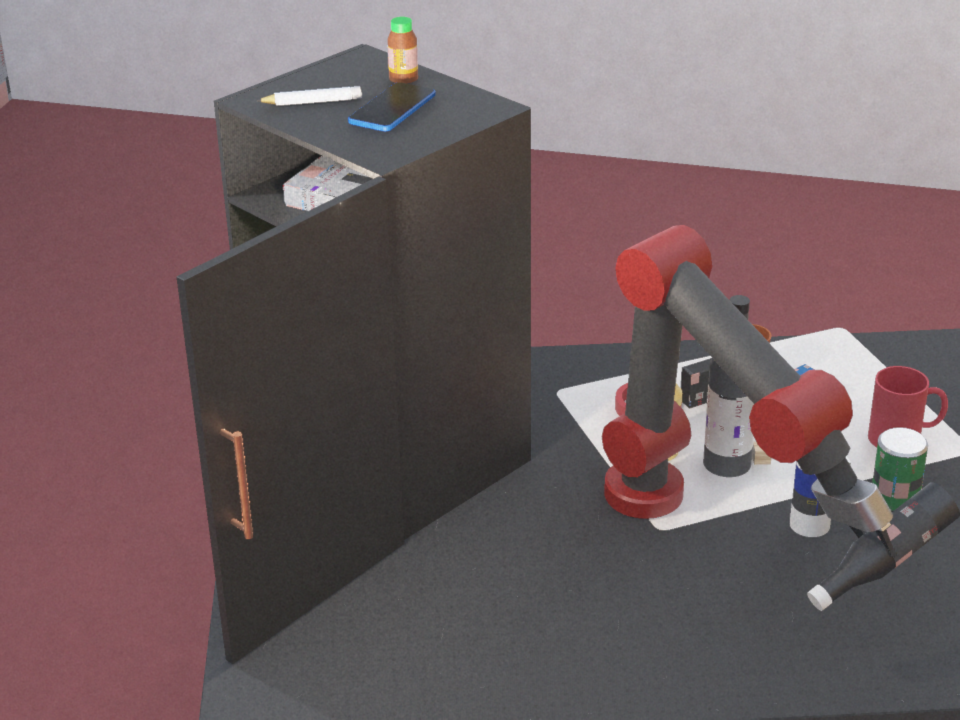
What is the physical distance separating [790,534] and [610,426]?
1.033 feet

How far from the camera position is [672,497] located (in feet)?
8.464

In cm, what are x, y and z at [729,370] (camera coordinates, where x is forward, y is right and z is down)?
(228.3, 33.5, 1.4)

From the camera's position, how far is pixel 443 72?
524.9 centimetres

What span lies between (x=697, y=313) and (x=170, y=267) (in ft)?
8.763

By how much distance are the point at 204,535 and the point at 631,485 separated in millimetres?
1411

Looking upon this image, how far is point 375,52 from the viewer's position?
2571 mm

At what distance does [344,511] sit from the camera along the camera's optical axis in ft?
7.874

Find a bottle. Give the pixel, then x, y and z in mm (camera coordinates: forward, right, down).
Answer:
(902, 536), at (2270, 563, 235)

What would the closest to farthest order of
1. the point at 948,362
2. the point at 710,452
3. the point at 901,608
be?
the point at 901,608
the point at 710,452
the point at 948,362

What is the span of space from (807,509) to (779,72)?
2.704 m

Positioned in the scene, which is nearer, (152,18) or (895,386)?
(895,386)

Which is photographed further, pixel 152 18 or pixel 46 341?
pixel 152 18

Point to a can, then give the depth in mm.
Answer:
[899, 465], 2542 mm

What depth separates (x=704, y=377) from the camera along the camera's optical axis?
2.814 metres

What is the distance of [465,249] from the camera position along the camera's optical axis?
2.402 metres

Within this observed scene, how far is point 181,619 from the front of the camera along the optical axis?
3485 millimetres

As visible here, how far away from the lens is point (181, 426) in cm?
406.7

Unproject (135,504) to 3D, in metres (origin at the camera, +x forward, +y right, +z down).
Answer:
(3.812, -0.771, 0.324)
